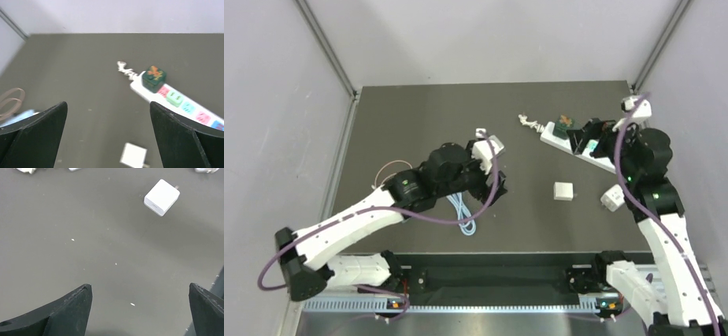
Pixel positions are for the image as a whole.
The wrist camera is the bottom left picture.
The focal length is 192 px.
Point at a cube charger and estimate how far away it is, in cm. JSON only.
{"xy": [161, 197], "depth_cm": 40.9}
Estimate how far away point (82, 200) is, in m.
0.429
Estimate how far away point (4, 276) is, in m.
0.382
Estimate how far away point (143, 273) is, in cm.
40.0
